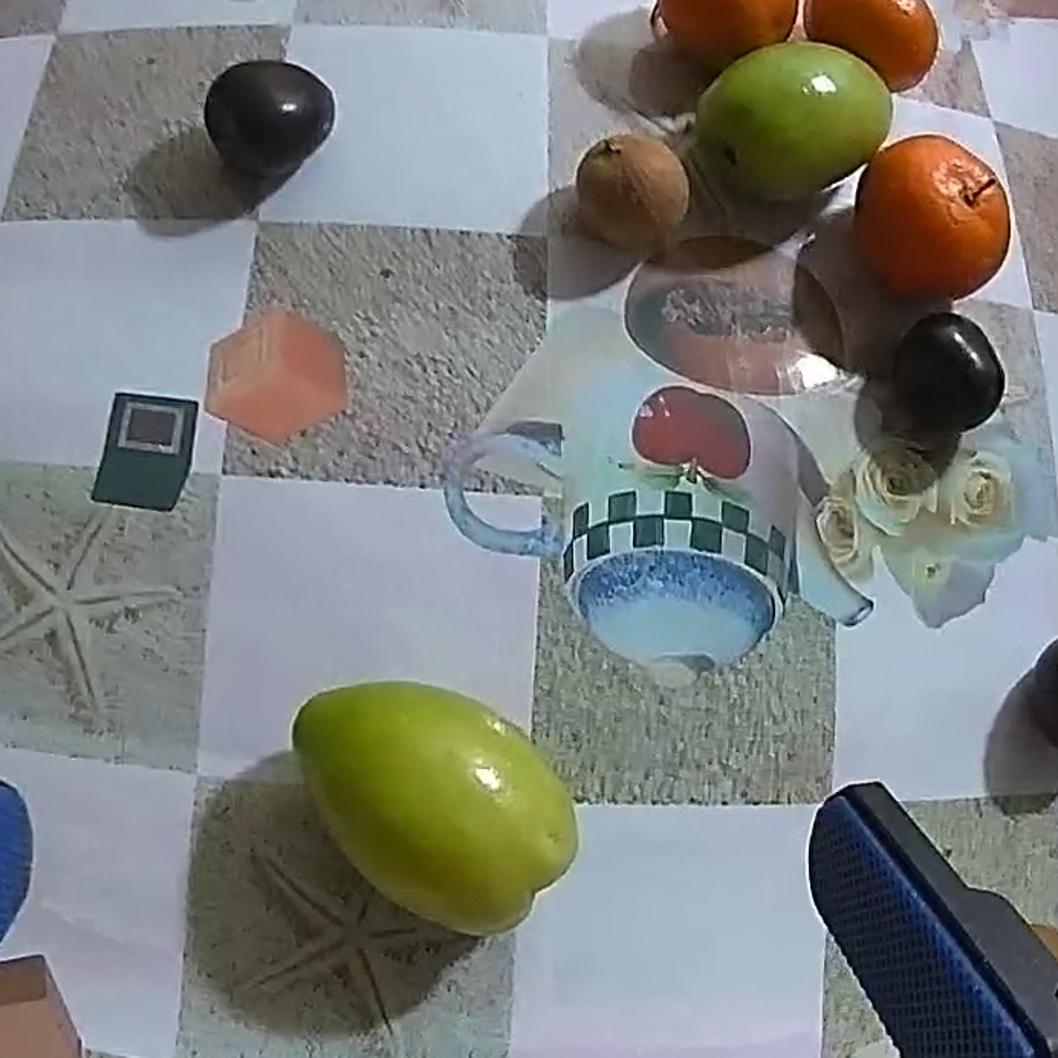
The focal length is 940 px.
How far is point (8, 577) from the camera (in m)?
0.190
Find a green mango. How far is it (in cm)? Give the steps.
Location: (433, 803)
Edges: (328, 689), (537, 898)
Apparent size = sqrt((537 - 328)^2 + (898 - 689)^2) = 296 px
Actual size: about 5.1 cm
Distance = focal length * actual size / apparent size = 940 * 5.1 / 296 = 16.2 cm
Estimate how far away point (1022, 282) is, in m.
0.207
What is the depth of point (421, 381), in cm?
19.9
